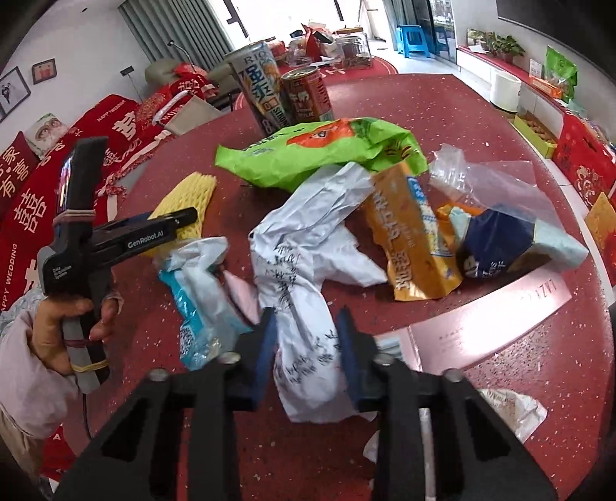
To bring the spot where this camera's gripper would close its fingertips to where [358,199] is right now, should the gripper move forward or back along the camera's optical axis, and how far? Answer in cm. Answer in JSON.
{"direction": "forward", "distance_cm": 3.0}

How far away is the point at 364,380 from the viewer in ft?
0.24

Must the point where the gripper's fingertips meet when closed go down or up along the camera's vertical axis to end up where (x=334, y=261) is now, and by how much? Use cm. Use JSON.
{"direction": "up", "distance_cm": 3.2}

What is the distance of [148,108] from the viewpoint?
1320mm

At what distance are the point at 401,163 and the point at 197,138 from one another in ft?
1.46

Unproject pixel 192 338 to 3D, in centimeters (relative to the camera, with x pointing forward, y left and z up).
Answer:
(15.4, 8.3, -6.2)

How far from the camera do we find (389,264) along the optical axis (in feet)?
0.48

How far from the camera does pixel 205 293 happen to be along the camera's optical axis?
162 millimetres

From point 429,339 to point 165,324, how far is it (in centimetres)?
21.4

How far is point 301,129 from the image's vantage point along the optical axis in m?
0.20

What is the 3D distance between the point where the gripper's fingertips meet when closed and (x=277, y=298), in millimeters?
20

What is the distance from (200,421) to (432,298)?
0.466 feet

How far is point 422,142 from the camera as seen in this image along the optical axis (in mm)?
215

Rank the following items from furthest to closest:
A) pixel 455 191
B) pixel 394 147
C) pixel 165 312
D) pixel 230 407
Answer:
pixel 165 312 > pixel 394 147 > pixel 455 191 > pixel 230 407

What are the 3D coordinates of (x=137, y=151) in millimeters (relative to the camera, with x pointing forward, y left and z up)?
(1011, 956, 589)

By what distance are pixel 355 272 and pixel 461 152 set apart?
11.9 cm

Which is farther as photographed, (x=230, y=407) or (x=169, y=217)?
(x=169, y=217)

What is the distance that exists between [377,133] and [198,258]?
0.18 m

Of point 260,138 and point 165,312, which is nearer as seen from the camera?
point 165,312

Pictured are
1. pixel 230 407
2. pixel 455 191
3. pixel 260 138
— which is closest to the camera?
pixel 230 407

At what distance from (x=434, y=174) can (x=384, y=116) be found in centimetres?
18.8

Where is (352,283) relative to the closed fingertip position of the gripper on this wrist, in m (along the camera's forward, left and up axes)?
(0.021, -0.030, 0.018)

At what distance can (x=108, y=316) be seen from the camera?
150 mm

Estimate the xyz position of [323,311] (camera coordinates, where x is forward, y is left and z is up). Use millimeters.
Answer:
(120, -10, -29)

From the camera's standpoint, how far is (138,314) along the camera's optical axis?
0.21 m

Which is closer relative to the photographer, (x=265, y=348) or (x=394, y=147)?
(x=265, y=348)

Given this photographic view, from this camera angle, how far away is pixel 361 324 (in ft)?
0.47
